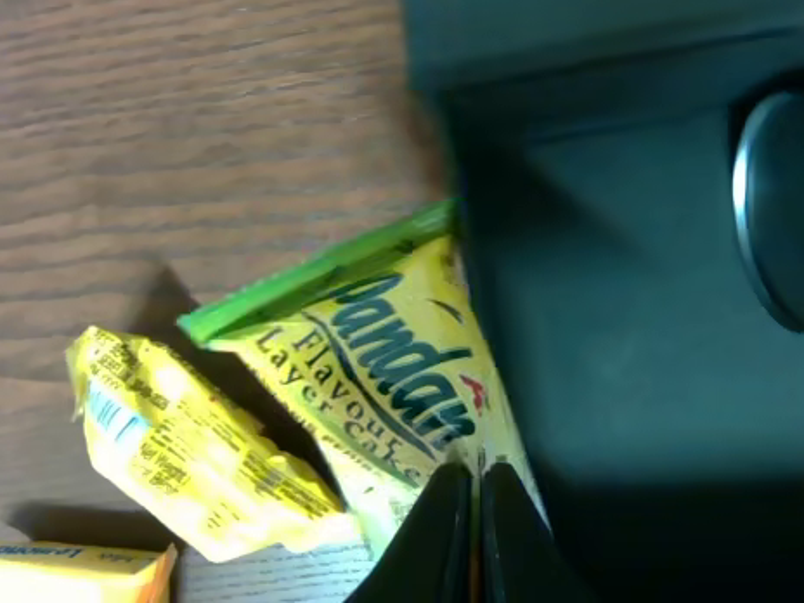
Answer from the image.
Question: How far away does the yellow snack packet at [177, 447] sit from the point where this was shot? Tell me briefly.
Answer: Measured from the camera, the yellow snack packet at [177, 447] is 7.2 inches away.

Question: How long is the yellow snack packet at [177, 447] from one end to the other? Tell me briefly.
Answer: The overall length of the yellow snack packet at [177, 447] works out to 4.0 inches.

